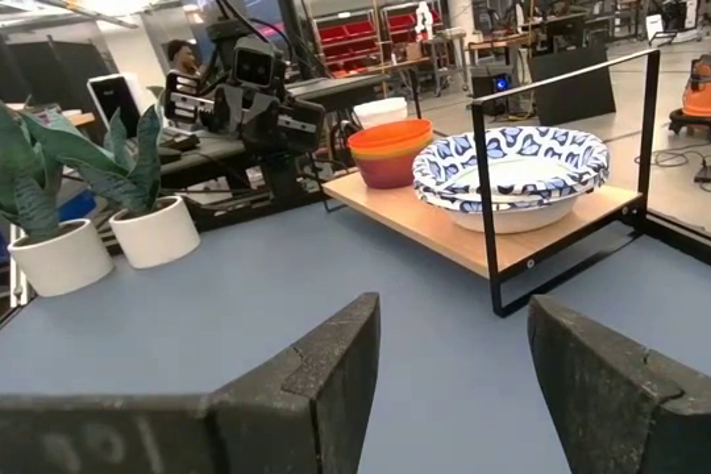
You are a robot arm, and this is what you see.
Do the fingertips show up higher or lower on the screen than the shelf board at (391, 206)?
lower
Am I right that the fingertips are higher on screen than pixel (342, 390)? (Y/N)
Y
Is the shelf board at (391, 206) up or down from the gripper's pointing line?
down
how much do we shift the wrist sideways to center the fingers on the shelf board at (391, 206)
4 cm left
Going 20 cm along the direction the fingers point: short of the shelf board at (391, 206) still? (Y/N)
Y
